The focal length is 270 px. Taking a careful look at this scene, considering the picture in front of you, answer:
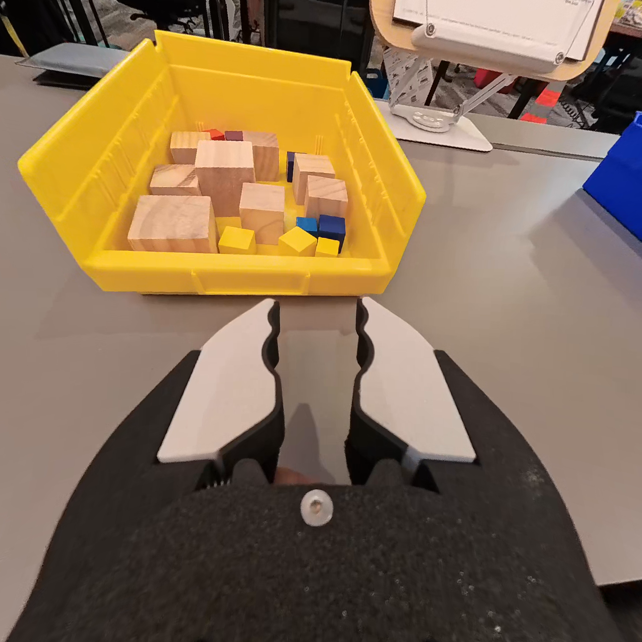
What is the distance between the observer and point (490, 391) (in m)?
0.21

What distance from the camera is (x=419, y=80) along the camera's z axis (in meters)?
1.93

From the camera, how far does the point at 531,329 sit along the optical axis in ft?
0.83

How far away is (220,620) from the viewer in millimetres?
37

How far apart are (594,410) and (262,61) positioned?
18.52 inches

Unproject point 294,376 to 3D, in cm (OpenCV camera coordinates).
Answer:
(-1.9, 4.0, 19.5)

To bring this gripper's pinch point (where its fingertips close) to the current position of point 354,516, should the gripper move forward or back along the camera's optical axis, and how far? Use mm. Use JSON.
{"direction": "back", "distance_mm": 95}

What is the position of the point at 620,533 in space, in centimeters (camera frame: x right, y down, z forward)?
(18.4, 13.1, 16.6)

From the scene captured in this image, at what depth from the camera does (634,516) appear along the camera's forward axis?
17.2 centimetres

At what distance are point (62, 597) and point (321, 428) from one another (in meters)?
0.14

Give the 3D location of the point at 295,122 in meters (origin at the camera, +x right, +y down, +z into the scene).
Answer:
(-0.033, -0.261, 0.355)

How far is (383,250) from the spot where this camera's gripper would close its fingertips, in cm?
9.3

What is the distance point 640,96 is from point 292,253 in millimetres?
3254

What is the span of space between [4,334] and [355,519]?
26.1 centimetres

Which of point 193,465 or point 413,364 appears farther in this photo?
point 413,364

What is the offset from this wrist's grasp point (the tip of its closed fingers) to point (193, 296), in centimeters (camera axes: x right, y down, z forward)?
(-10.4, -1.1, 7.9)

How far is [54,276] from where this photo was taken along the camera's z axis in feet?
0.70

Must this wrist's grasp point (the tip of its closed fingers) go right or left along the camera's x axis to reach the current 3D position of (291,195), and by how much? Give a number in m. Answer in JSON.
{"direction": "left", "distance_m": 0.034}

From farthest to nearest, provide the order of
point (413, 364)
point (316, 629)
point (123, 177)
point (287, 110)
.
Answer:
1. point (287, 110)
2. point (123, 177)
3. point (413, 364)
4. point (316, 629)

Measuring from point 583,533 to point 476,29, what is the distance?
1.792 feet

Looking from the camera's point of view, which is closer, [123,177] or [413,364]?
[413,364]

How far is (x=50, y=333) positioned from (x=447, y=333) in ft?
1.00

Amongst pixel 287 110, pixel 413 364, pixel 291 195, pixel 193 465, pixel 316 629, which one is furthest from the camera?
pixel 287 110

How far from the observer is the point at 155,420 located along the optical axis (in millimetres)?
69

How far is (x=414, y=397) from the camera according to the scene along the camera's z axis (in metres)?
0.07

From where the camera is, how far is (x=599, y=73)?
1976mm

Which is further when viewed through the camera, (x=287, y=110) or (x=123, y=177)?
(x=287, y=110)
